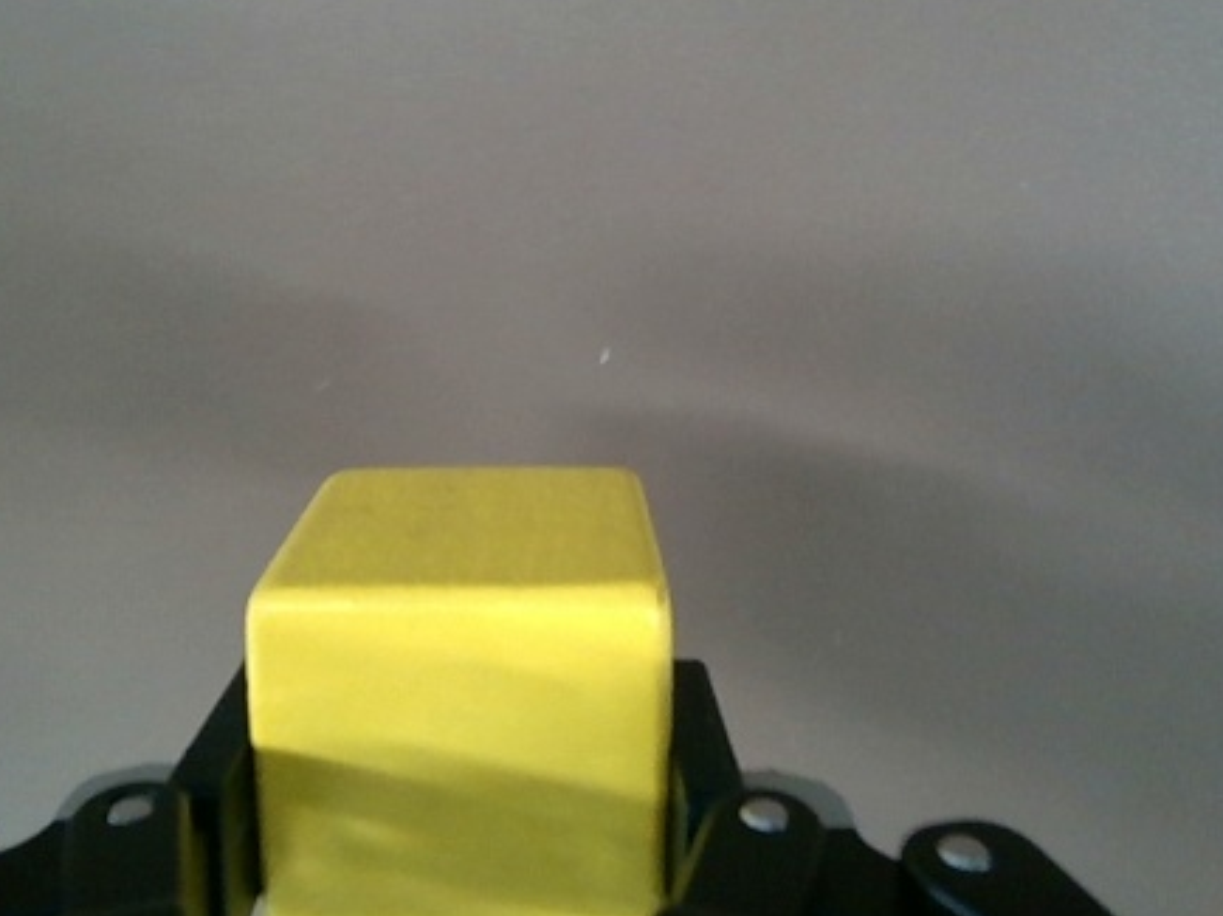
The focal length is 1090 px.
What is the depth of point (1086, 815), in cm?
31.5
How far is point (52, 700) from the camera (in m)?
0.35
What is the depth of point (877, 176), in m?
0.27
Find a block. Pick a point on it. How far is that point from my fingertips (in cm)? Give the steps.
Where the fingertips would meet: at (482, 720), depth ~ 16.4 cm
Block: at (463, 753), depth ~ 12.9 cm
Ahead = object depth - fingertip depth = 12.9 - 16.4 = -3.5 cm
Right of the fingertips ~ 0.0 cm
Down from the fingertips ~ -0.8 cm
Total distance = sqrt(ahead**2 + right**2 + down**2) = sqrt((-3.5)**2 + 0.0**2 + (-0.8)**2) = 3.6 cm
